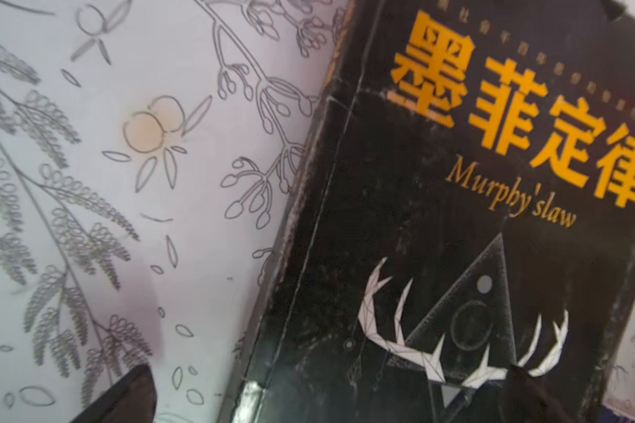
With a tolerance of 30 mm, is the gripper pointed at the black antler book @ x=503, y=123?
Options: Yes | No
No
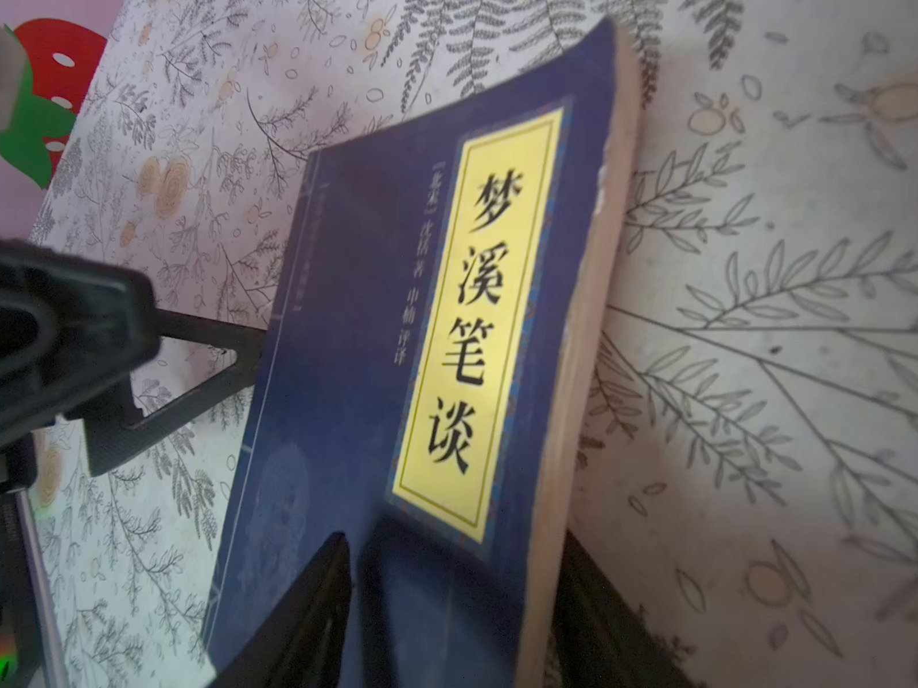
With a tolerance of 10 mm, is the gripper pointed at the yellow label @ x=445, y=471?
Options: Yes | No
No
